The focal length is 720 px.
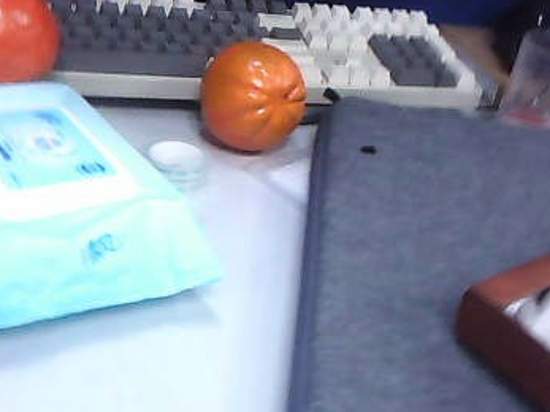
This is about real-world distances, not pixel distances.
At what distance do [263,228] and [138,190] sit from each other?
0.326 ft

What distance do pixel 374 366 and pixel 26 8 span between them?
314mm

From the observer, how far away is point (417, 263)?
401mm

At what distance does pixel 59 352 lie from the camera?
330 millimetres

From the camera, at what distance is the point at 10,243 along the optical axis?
1.069 feet

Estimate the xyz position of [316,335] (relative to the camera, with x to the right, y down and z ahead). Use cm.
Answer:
(1.9, 6.1, 33.6)

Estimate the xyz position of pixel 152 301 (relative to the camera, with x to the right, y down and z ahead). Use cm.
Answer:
(-6.4, 5.0, 37.2)

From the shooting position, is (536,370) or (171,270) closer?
(536,370)

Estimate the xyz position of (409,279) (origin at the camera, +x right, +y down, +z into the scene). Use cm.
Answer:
(7.3, 4.0, 38.8)

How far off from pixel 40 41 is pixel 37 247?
19.1cm

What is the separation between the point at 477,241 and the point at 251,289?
0.453ft

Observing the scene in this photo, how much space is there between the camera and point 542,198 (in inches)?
18.62

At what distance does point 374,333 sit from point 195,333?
89 millimetres

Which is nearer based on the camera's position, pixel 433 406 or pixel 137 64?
pixel 433 406

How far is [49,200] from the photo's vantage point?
0.359 m

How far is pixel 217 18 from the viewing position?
2.055ft

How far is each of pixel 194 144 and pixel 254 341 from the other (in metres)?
0.210

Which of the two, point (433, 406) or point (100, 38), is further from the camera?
point (100, 38)

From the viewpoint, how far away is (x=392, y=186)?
0.464 m

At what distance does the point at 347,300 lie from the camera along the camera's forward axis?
1.191 feet

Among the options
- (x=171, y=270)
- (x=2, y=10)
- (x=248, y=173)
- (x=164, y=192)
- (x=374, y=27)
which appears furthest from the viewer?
(x=374, y=27)

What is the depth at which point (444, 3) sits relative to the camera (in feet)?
2.579

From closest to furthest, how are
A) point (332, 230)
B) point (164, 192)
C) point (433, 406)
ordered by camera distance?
point (433, 406) → point (164, 192) → point (332, 230)
